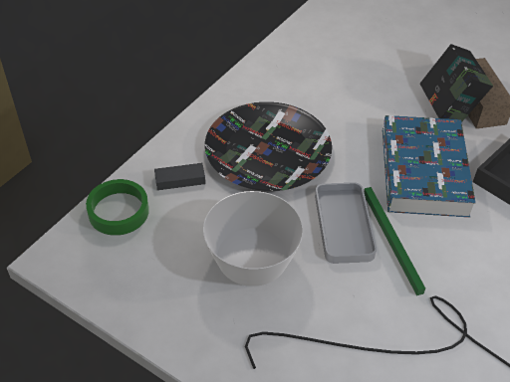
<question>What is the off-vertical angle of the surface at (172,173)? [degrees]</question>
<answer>90 deg</answer>
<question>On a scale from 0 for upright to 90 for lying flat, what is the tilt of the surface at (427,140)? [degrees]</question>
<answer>90 deg</answer>
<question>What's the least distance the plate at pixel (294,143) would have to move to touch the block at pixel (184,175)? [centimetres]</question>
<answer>1.1 cm</answer>
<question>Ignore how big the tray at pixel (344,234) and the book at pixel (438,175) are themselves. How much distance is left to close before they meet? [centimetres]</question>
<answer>3.5 cm</answer>
